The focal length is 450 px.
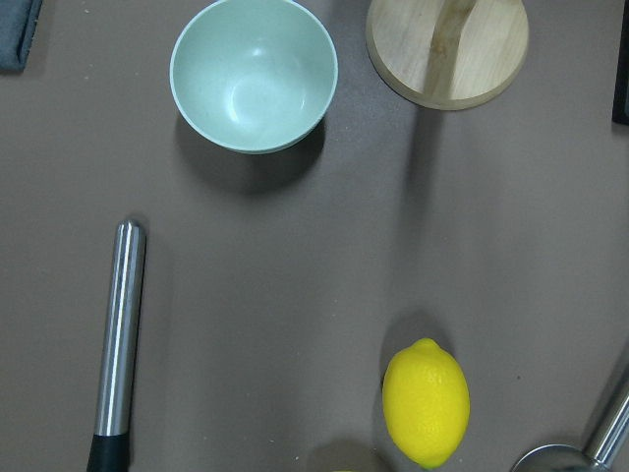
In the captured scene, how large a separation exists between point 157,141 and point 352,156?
0.18 meters

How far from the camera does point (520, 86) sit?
41.7cm

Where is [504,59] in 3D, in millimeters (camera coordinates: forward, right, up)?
(409, 170, 158)

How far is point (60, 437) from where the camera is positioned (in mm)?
374

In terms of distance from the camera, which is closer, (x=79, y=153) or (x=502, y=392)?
(x=502, y=392)

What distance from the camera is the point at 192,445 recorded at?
1.223ft

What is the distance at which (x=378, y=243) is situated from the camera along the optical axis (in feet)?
1.30

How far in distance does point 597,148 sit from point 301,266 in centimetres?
28.6

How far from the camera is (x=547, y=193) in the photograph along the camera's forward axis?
0.40 m

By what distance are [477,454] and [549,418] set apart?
0.222 ft

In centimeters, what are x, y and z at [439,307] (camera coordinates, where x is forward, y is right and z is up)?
(38.8, 10.6, -6.2)

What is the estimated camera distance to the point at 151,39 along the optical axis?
0.43 metres

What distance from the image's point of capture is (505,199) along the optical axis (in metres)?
0.40

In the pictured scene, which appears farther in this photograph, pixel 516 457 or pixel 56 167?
pixel 56 167

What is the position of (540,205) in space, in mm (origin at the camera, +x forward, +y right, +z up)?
(401, 198, 26)

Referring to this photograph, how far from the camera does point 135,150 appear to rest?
41.0cm

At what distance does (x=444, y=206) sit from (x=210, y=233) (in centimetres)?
20.7

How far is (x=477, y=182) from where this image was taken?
40.4cm

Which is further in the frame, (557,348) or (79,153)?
(79,153)

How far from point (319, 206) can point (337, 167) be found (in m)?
0.04

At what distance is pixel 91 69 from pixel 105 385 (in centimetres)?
28.4
